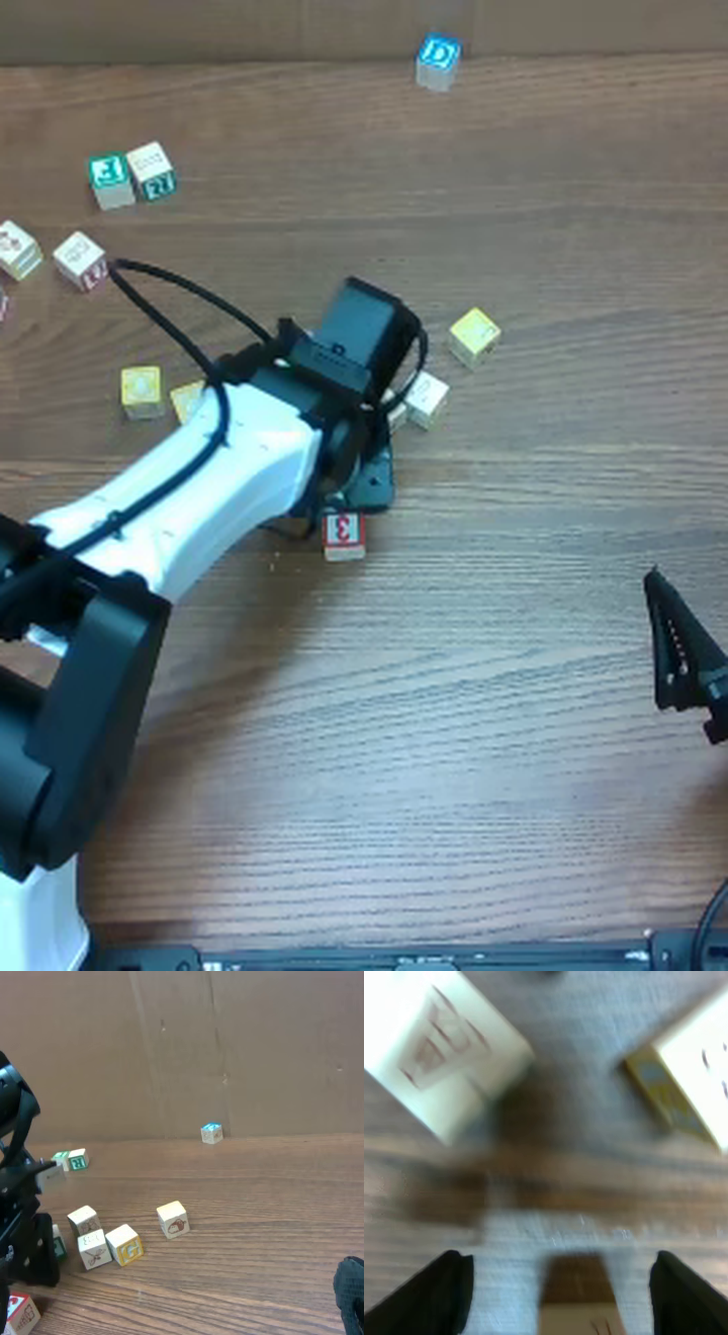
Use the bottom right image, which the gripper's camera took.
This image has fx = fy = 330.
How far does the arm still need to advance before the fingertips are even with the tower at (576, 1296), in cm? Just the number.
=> 1.2
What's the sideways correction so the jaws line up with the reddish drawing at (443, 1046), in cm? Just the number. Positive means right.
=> -2.2
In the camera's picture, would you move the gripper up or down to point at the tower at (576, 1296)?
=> down
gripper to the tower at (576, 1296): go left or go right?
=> right
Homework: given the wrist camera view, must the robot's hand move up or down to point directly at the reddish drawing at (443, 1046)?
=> up
